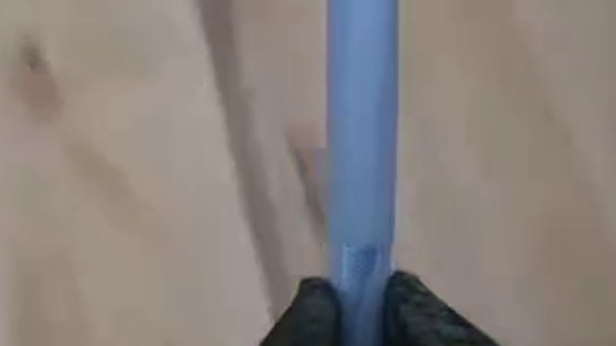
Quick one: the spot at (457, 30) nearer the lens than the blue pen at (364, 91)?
No.
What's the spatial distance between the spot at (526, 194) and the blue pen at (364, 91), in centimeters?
8.5cm or so.
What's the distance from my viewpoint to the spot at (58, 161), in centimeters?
I'd estimate 17.9cm.
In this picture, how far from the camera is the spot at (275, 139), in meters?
0.177m, roughly.
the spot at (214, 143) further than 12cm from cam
Yes.
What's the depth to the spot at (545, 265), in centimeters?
Estimated at 16.1cm.
